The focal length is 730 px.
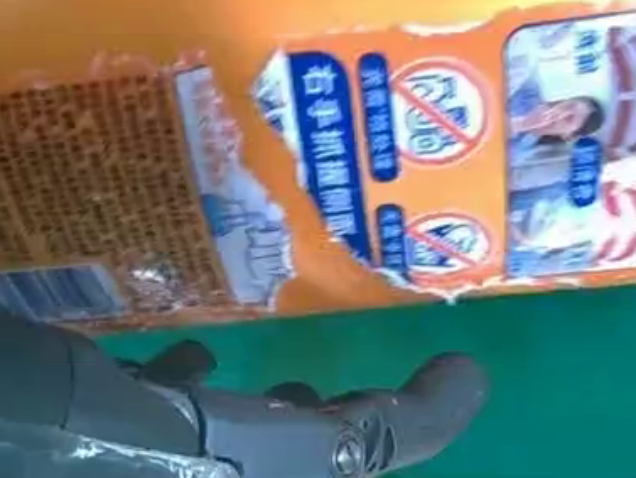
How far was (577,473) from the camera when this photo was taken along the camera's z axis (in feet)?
0.764

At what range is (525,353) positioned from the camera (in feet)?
0.683

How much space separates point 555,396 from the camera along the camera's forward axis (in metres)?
0.216

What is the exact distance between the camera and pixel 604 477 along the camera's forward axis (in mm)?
232

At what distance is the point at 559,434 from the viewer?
0.224 m

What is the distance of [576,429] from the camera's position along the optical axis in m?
0.222

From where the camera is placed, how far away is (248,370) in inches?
8.80
